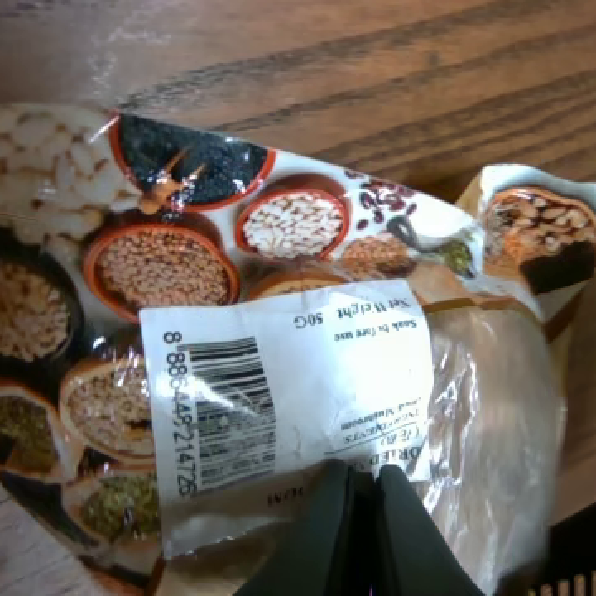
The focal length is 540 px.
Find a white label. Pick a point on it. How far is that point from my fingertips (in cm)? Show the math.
Where the fingertips would meet: pixel (352, 489), depth: about 9.5 cm
White label: pixel (292, 374), depth: about 9.2 cm
Forward = object depth - fingertip depth = 9.2 - 9.5 = -0.3 cm
Right of the fingertips: about -1.0 cm
Down from the fingertips: about -2.1 cm
Total distance = sqrt(forward^2 + right^2 + down^2) = sqrt((-0.3)^2 + (-1.0)^2 + (-2.1)^2) = 2.3 cm
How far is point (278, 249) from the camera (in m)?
0.108
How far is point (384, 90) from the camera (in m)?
0.120
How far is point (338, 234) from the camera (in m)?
0.112
